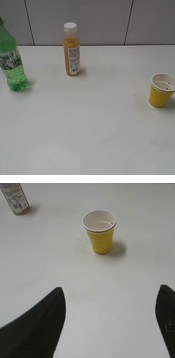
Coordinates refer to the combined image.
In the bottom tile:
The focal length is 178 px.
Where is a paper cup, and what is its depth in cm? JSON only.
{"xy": [100, 232], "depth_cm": 35.0}
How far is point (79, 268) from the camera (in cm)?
40.0
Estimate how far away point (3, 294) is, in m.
0.37
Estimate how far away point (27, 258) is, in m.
0.42
